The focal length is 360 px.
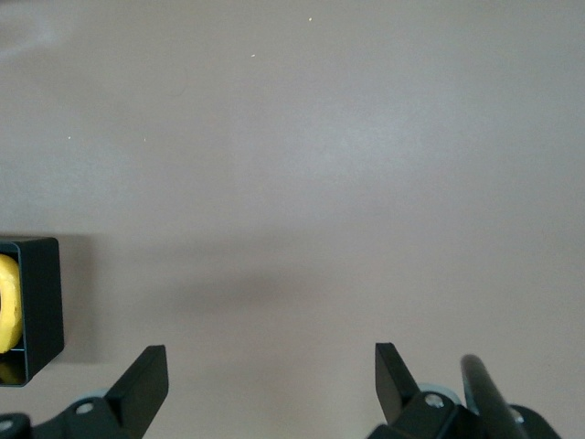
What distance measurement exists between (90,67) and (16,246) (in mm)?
327

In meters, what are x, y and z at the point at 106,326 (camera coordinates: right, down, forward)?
(-0.359, 0.200, 0.669)

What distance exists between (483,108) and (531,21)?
0.512 ft

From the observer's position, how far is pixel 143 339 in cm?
66.9

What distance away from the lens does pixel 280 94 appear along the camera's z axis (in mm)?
610

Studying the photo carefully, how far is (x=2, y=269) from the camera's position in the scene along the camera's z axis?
0.56m

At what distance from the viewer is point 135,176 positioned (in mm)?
636

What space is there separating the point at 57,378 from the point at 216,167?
20.49 inches

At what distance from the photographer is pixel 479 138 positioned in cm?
60.5

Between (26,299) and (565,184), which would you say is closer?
(26,299)

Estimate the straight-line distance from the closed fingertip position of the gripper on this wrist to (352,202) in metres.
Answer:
0.48

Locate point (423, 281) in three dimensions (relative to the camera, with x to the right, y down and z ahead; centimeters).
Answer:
(23.2, 10.9, 63.6)

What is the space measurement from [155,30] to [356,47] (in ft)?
1.14

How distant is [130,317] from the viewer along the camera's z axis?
666 millimetres

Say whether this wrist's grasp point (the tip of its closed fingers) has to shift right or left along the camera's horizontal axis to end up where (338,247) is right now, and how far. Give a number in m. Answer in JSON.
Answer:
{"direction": "right", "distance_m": 0.089}

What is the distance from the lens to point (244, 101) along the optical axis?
614mm

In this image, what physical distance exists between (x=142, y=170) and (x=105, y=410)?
59.3 cm

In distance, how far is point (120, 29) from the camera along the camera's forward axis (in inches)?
23.97

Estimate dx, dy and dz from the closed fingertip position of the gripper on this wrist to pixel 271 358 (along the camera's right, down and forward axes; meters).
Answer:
(-0.032, 0.198, 0.499)

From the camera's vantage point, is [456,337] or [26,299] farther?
[456,337]

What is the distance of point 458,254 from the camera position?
2.061 ft

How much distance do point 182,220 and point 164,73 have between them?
0.26 meters

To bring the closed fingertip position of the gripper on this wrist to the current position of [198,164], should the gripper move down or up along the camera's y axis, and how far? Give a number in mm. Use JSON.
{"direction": "up", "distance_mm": 161}

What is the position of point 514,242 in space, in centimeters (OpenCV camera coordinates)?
(38.9, 3.9, 62.2)
